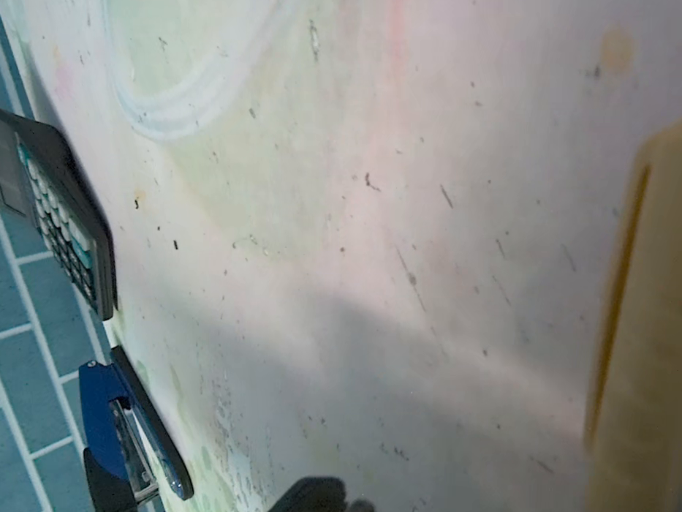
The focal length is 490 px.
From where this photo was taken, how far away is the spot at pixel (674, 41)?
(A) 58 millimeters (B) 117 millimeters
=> (A)
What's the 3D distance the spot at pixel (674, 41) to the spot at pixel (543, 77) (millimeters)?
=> 23 millimeters
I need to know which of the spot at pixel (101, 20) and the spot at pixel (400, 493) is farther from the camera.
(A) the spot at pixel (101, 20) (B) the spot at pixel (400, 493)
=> (A)
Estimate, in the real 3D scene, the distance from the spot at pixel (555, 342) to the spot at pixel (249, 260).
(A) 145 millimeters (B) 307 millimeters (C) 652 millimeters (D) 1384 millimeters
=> (A)
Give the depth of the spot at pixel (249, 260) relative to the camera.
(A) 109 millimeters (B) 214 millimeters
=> (B)
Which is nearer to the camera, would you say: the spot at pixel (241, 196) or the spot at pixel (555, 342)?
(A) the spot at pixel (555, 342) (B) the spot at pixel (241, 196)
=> (A)
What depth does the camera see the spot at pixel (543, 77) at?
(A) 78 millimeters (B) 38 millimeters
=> (A)
